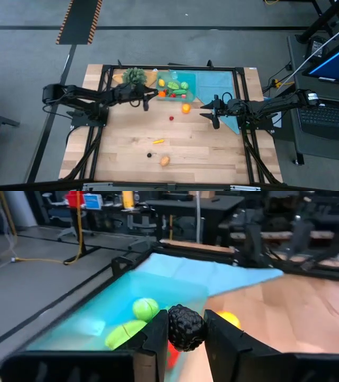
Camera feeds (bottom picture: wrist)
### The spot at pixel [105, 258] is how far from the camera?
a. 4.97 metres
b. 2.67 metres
b

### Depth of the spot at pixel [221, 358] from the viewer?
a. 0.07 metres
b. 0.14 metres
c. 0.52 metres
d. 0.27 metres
a

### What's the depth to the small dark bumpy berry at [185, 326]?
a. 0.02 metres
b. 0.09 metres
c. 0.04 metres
b

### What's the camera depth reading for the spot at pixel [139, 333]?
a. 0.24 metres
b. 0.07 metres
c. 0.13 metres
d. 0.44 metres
b

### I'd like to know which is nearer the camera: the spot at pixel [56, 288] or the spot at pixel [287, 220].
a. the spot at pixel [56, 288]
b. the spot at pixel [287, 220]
b

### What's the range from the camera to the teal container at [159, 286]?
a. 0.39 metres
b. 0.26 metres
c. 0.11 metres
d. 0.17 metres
a

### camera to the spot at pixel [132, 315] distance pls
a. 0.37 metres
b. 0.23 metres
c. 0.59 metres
a

